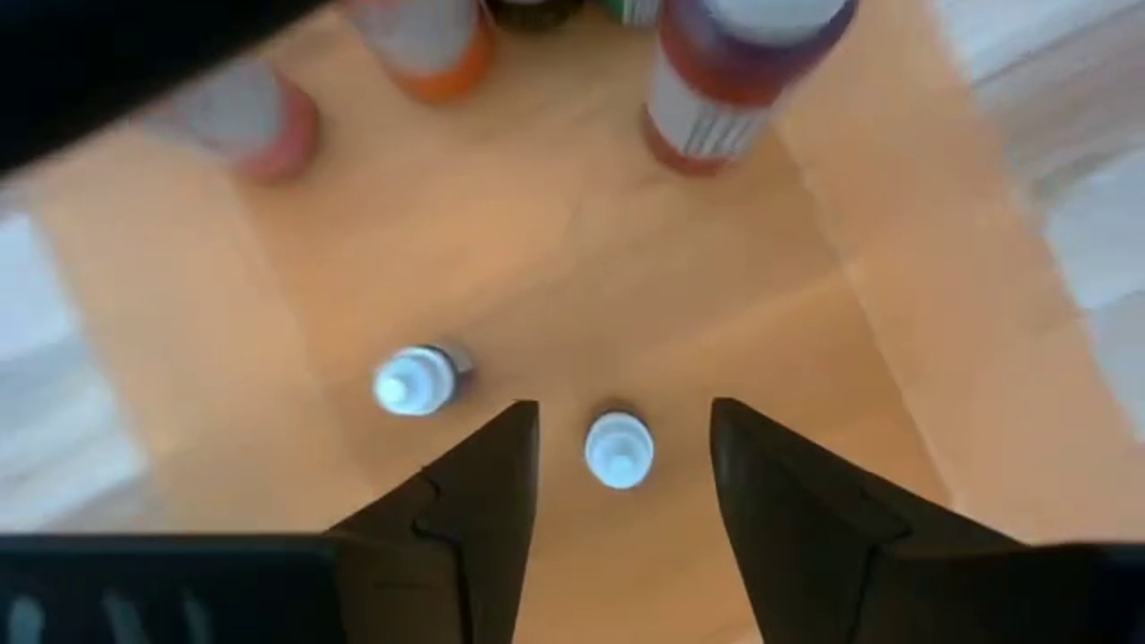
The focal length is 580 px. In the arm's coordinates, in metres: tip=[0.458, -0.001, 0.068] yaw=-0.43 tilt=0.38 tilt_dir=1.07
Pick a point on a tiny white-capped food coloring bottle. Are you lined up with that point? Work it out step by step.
Tiny white-capped food coloring bottle: at (616, 449)
Spot straight below the gripper: (612, 406)
Gap right in the image ≈ 0.000 m
Gap up in the image ≈ -0.010 m
Image right, in the arm's axes = (cos(yaw), sin(yaw)) = (cos(-0.43), sin(-0.43)) = (0.909, -0.417)
Image up, in the arm's axes = (-sin(yaw), cos(yaw)) = (0.417, 0.909)
Move = gap right * image right + gap up * image up = 0.000 * (0.909, -0.417) + (-0.010) * (0.417, 0.909) = (-0.004, -0.009) m
Target = tip + move = (0.458, -0.001) + (-0.004, -0.009) = (0.454, -0.010) m
Length of the move = sqrt((-0.004)^2 + (-0.009)^2) = 0.010 m
Lined up (within 0.02 m)? 0.010 < 0.02, so yes
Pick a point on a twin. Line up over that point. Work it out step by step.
Twin: at (417, 380)
Spot straight below the gripper: (612, 406)
Gap right in the image ≈ -0.049 m
Gap up in the image ≈ 0.007 m
Image right, in the arm's axes = (cos(yaw), sin(yaw)) = (cos(-0.43), sin(-0.43)) = (0.909, -0.417)
Image up, in the arm's axes = (-sin(yaw), cos(yaw)) = (0.417, 0.909)
Move = gap right * image right + gap up * image up = -0.049 * (0.909, -0.417) + 0.007 * (0.417, 0.909) = (-0.042, 0.027) m
Target = tip + move = (0.458, -0.001) + (-0.042, 0.027) = (0.416, 0.026) m
Length of the move = sqrt((-0.042)^2 + 0.027^2) = 0.050 m
Lined up to begin with (within 0.02 m)? 0.050 >= 0.02, so no
